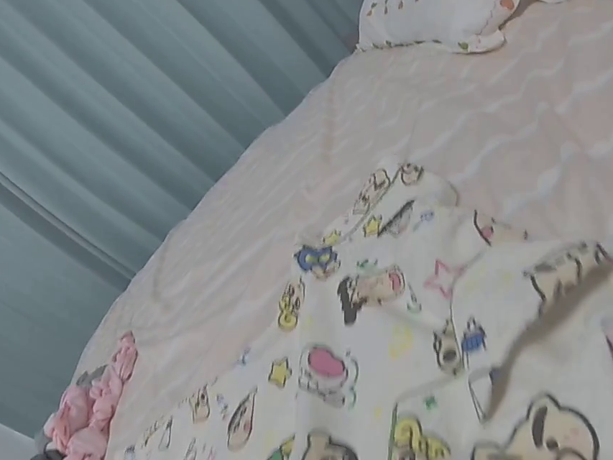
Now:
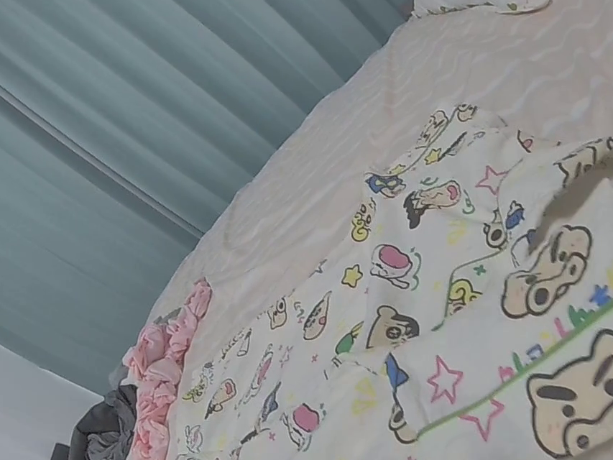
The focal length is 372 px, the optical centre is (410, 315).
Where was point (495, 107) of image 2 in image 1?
[445, 170]
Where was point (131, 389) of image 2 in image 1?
[57, 455]
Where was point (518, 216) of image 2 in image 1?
[478, 340]
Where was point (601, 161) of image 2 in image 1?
[585, 277]
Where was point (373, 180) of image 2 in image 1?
[303, 253]
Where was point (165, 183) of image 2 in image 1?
[97, 218]
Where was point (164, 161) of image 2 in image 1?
[96, 194]
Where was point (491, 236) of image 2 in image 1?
[444, 355]
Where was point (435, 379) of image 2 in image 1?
out of view
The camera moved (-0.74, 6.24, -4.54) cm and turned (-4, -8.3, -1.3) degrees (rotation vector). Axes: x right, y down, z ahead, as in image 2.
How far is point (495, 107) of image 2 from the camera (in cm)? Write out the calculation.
In image 1: (445, 170)
Lens distortion: too large to triangulate
Depth ~ 35.1 cm
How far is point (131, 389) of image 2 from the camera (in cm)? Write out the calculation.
In image 1: (57, 455)
Lens distortion: too large to triangulate
Depth ~ 76.5 cm
